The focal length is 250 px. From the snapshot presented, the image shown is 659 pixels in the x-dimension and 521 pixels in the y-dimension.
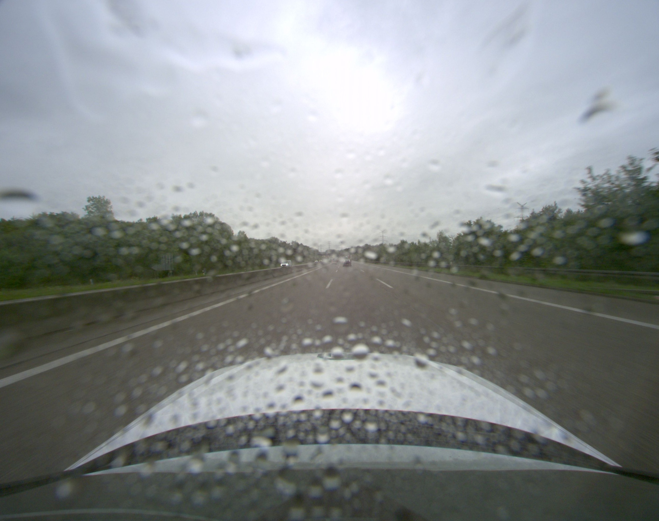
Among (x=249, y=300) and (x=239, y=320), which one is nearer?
(x=239, y=320)

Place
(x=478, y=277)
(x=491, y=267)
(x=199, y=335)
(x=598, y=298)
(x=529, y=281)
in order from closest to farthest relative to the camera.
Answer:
(x=199, y=335), (x=598, y=298), (x=529, y=281), (x=478, y=277), (x=491, y=267)

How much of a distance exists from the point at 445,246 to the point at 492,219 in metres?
10.2

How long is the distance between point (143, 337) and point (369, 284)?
1122 cm

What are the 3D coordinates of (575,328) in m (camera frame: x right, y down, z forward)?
(5.05, 1.42, 5.15)

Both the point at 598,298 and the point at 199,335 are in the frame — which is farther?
the point at 598,298

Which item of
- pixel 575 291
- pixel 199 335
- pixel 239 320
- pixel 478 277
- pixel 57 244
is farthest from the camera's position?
pixel 57 244

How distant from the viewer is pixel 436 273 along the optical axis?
80.1ft

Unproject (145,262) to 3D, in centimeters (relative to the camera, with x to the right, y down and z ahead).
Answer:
(-3532, 72, 4606)

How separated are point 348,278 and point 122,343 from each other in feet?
53.5

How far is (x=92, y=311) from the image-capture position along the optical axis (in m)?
6.63

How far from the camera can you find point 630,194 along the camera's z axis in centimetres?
1312

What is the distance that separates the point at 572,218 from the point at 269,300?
21.0m

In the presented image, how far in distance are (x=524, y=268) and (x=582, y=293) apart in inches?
323

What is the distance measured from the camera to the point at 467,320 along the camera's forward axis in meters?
5.94

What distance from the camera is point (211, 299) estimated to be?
1019 centimetres

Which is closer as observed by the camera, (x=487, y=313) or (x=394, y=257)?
(x=487, y=313)

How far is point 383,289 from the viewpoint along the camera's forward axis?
12.5m

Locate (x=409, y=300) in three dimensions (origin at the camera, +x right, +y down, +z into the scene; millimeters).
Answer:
(2742, 1496, 8947)

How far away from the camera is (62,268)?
3797cm

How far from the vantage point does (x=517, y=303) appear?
7.85m

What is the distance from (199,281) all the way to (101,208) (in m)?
71.9

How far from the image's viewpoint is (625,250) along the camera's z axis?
45.5 feet
